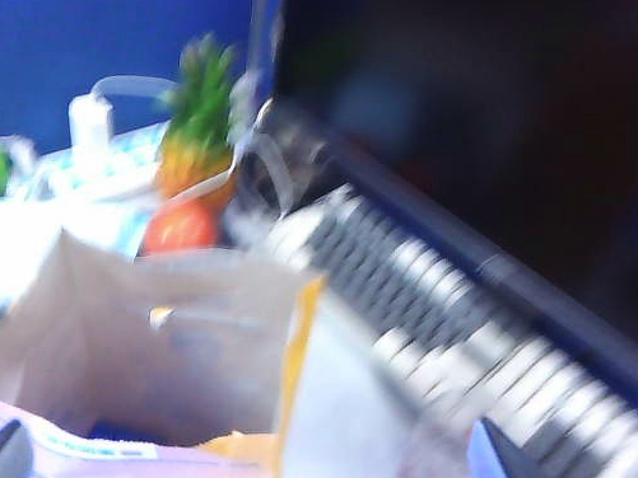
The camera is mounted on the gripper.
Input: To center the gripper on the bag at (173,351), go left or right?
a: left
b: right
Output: a
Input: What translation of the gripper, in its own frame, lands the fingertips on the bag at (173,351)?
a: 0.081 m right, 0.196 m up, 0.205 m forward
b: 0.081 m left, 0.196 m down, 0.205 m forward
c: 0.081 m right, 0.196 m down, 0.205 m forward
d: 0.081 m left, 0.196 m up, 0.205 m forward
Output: b
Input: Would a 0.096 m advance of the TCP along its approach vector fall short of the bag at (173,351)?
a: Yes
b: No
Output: a
